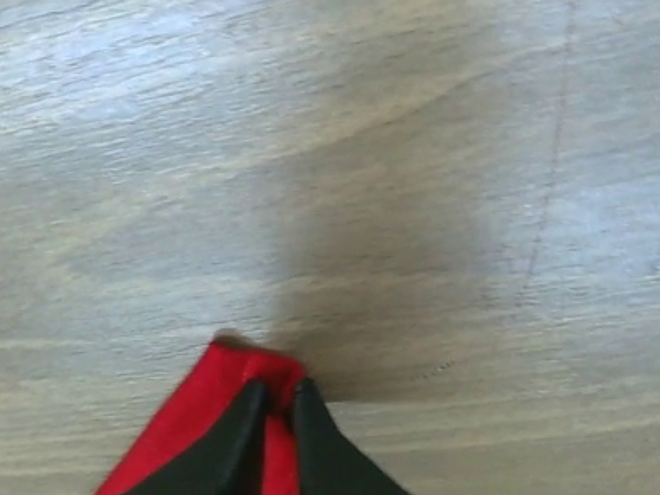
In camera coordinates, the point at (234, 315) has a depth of 14.5 centimeters.
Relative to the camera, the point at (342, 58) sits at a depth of 12.2 centimeters.
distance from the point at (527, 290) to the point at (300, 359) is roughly 5.1 centimeters
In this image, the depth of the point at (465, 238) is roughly 13.3 centimeters.
